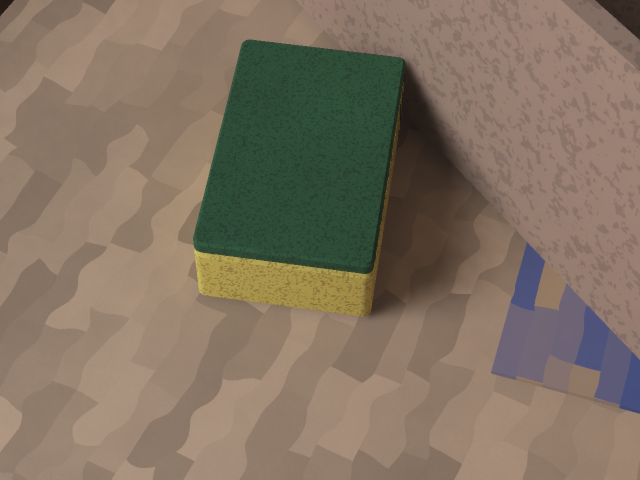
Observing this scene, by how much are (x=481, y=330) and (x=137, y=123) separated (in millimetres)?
161

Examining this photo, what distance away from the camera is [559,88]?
453 mm

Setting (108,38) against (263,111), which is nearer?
(263,111)

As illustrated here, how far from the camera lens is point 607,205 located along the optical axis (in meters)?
0.463

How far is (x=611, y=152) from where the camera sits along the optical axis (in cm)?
44.6

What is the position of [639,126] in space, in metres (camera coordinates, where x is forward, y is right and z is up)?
(0.426, 0.097, 0.034)

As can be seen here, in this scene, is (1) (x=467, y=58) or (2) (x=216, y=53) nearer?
(1) (x=467, y=58)

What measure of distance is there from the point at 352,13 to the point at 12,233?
0.157 m

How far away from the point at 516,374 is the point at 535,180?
0.068 m

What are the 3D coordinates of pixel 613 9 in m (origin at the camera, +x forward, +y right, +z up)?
(0.587, 0.122, 0.096)

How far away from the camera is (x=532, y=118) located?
47.7cm

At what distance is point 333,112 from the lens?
0.516m

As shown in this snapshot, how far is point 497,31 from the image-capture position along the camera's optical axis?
468 mm

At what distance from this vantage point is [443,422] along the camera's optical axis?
483mm

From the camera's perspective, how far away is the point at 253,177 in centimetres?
49.9

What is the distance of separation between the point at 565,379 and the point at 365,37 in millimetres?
159

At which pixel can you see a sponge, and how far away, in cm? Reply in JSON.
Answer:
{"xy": [301, 178], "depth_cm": 49.9}
